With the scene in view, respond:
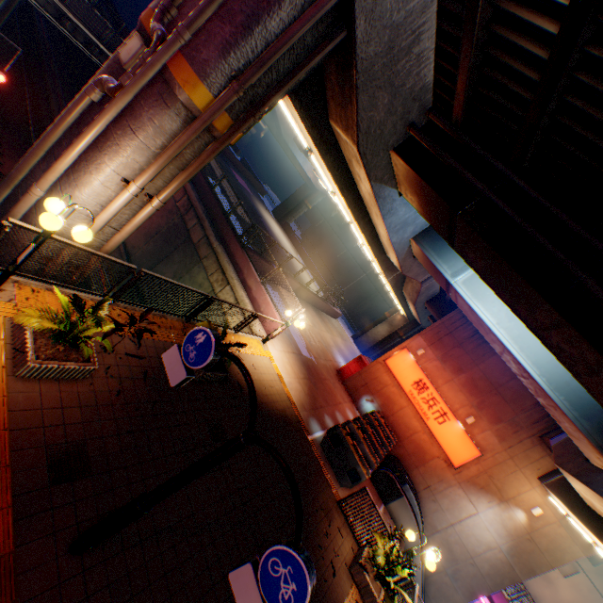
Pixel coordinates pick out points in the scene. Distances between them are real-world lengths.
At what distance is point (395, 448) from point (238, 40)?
1940cm

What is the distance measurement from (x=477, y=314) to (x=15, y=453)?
12.5 meters

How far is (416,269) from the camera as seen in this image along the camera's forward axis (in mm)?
16031

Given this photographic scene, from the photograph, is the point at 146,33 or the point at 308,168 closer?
the point at 146,33

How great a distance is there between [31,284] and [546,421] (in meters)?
21.1

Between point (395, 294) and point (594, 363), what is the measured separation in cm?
1698

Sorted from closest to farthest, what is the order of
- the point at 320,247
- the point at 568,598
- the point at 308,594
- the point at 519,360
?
the point at 308,594
the point at 519,360
the point at 568,598
the point at 320,247

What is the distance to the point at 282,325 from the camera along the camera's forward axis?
13.0 metres

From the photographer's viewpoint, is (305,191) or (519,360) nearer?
(519,360)

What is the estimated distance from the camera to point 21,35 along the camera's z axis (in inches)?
1134

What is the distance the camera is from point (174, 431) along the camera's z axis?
21.6 ft

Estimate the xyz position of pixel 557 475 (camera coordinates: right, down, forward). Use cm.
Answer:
(1181, 803, 1392)

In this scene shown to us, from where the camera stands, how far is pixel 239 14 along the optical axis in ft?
16.0

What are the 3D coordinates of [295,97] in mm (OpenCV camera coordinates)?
(-143, -4749, 7020)

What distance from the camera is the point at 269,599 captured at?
2.87m

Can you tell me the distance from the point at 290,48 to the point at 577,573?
49583 millimetres

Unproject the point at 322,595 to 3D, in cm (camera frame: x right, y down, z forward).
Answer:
(51, 708, 725)

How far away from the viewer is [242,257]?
51.6ft

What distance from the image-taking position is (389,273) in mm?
18594

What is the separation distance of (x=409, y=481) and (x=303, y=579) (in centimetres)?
1683

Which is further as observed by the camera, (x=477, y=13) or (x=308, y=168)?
(x=308, y=168)

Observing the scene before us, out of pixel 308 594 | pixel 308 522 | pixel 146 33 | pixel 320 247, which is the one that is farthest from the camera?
pixel 320 247

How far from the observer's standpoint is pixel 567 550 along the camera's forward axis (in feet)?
45.6
